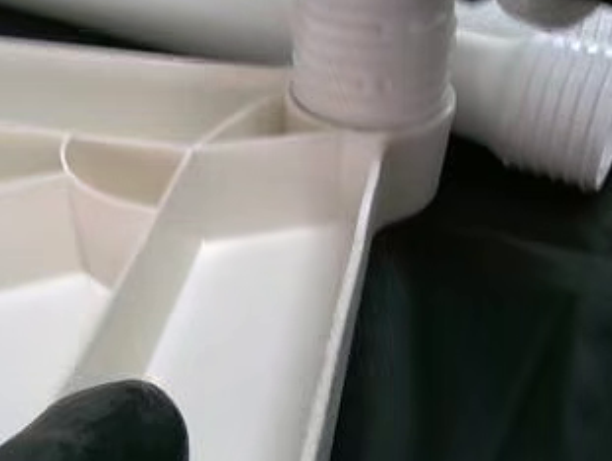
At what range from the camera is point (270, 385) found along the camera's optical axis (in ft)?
0.61

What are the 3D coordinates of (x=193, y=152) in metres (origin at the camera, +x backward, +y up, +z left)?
(-0.224, 0.021, 0.031)

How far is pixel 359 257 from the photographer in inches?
7.37

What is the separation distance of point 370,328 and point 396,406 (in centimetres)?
2.9

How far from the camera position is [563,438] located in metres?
0.18

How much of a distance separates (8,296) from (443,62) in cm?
14.1

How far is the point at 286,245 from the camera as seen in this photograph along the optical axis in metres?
0.23

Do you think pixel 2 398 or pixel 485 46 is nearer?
pixel 2 398

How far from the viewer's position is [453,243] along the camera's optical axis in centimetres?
24.2

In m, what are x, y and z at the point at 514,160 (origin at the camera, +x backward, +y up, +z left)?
(-0.281, 0.024, -0.074)

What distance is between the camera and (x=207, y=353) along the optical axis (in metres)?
0.20

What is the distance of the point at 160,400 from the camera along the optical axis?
0.308 feet

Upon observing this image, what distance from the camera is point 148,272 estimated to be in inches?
7.82

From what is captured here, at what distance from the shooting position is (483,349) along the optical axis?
0.674 feet

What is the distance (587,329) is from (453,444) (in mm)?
57

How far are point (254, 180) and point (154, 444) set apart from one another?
0.15 metres

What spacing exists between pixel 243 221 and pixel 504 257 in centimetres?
7.8

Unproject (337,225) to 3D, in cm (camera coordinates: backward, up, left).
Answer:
(-23.7, 0.1, -1.0)

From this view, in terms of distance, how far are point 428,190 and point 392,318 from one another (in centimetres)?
5.9

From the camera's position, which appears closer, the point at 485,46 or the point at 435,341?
the point at 435,341

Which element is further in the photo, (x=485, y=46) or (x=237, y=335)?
(x=485, y=46)
